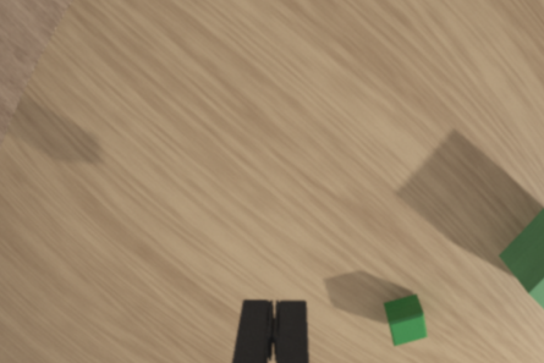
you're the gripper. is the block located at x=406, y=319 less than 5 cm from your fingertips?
No.
